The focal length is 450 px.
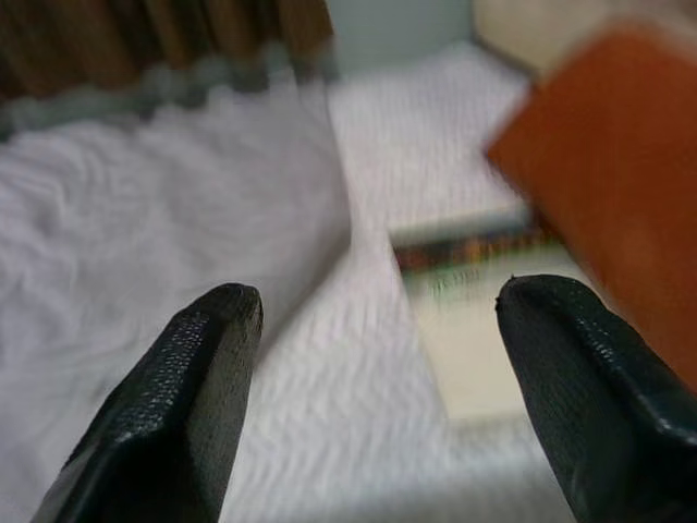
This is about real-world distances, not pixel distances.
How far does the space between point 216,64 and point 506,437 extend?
38.21 inches

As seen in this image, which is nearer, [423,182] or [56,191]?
[423,182]

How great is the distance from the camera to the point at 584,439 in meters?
0.069

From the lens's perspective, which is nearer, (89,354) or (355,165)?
(89,354)

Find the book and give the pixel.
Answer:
[479,316]

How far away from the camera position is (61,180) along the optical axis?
2.745ft

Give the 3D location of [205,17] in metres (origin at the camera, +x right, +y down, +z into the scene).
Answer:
(-0.308, -0.506, 0.907)

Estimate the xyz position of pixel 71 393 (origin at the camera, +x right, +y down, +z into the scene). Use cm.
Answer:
(-27.5, 12.9, 42.6)

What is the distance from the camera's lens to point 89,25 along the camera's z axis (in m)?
0.831

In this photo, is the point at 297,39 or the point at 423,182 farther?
the point at 297,39

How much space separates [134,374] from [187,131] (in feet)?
3.102

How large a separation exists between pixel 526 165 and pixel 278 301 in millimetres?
346

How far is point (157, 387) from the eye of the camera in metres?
0.062

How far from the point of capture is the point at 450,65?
3.297ft

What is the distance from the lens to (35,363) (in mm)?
471

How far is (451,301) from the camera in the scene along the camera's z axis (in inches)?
18.32

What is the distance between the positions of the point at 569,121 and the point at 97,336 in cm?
58.7

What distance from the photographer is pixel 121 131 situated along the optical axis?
958mm
